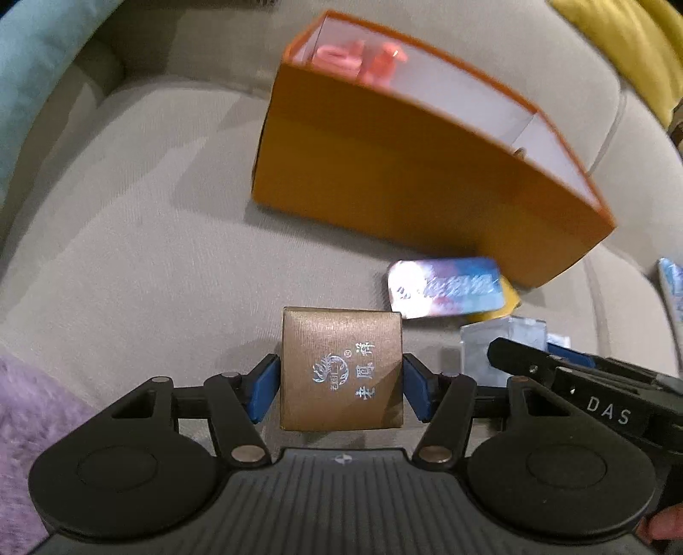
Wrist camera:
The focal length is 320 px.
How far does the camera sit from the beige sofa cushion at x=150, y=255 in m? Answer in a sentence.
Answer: The beige sofa cushion at x=150, y=255 sits 0.199 metres from the camera.
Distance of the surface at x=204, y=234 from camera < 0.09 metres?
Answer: No.
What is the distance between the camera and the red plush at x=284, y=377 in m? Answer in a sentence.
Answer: This image doesn't seem to have a red plush in it.
